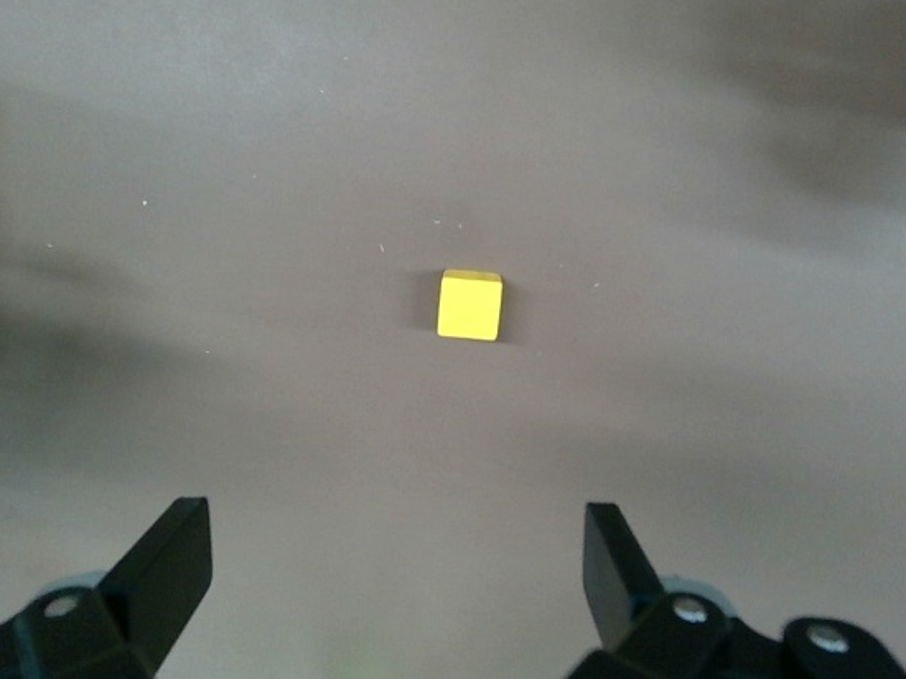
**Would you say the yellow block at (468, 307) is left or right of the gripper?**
Right.

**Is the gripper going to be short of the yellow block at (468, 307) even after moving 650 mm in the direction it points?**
No.

